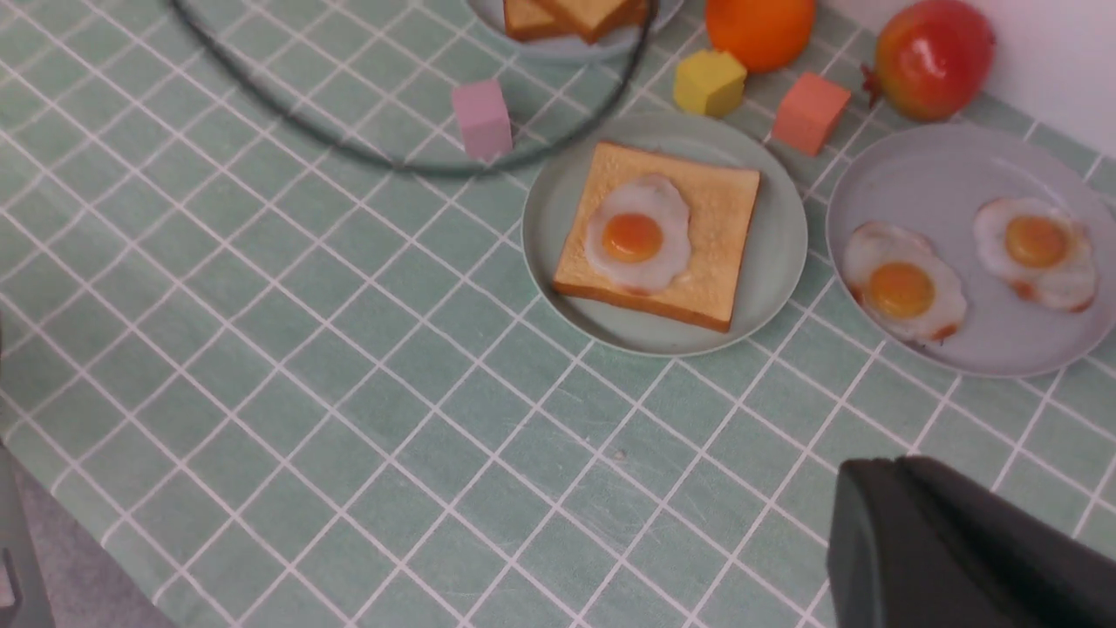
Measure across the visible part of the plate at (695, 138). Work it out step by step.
Actual size ≈ 18.4 cm
Edges: (557, 311), (777, 161)
Size in pixels = sqrt((777 - 557)^2 + (311 - 161)^2) = 266 px
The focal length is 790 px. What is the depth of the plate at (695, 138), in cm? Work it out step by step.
Distance from the camera = focal length * actual size / size in pixels = 790 * 18.4 / 266 = 54.6 cm
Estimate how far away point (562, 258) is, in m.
0.499
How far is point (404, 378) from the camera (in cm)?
50.0
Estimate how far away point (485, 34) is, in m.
0.622
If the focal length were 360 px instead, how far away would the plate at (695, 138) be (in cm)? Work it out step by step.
Distance from the camera = focal length * actual size / size in pixels = 360 * 18.4 / 266 = 24.9 cm
